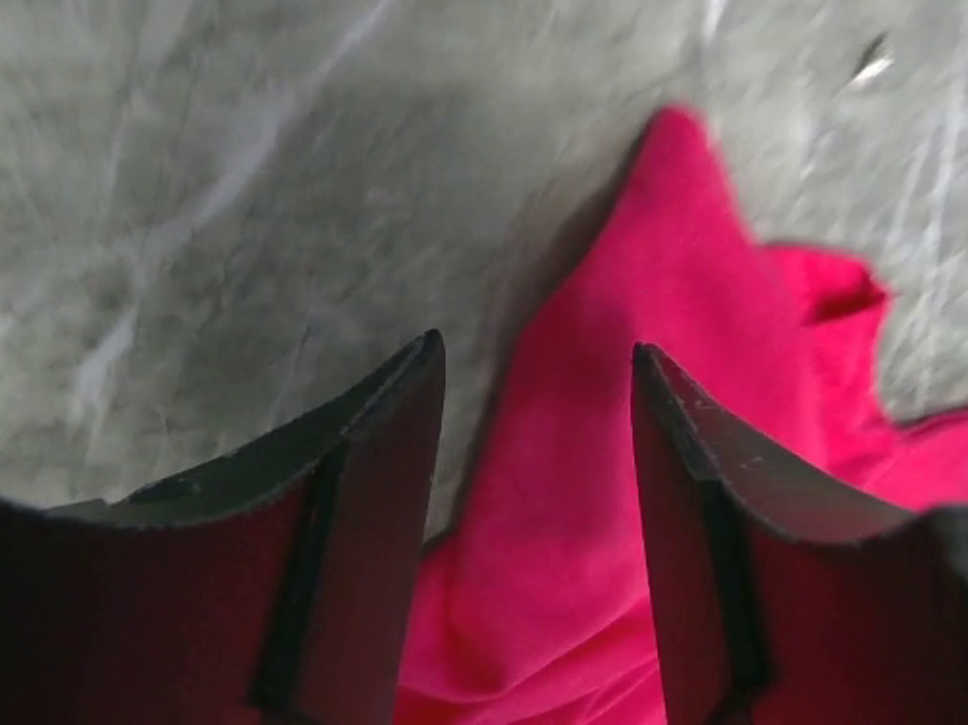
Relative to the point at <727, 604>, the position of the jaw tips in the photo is higher.
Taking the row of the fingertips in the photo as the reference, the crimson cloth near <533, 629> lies below it.
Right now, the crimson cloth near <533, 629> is 2.6 in from the gripper tips.
